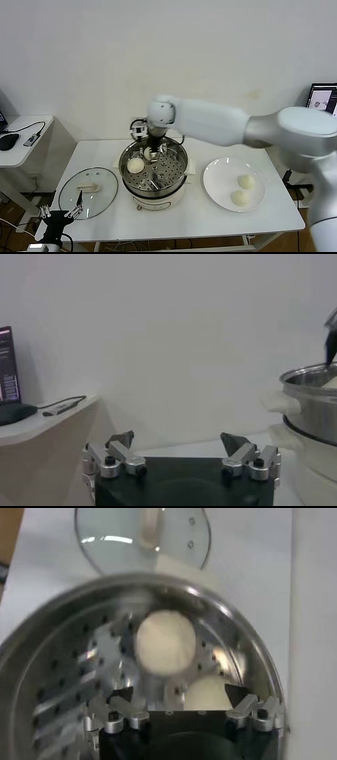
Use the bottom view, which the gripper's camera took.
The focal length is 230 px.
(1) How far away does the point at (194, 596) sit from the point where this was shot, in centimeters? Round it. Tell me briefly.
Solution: The point at (194, 596) sits 25 centimeters from the camera.
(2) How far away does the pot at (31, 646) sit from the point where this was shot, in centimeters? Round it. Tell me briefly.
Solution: The pot at (31, 646) sits 23 centimeters from the camera.
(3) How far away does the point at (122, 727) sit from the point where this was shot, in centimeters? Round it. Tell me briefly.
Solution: The point at (122, 727) sits 15 centimeters from the camera.
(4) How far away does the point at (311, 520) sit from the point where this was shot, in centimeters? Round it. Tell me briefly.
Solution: The point at (311, 520) sits 54 centimeters from the camera.
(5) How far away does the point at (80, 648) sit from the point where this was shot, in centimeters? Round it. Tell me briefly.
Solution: The point at (80, 648) sits 27 centimeters from the camera.
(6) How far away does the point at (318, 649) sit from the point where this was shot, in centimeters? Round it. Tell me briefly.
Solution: The point at (318, 649) sits 46 centimeters from the camera.
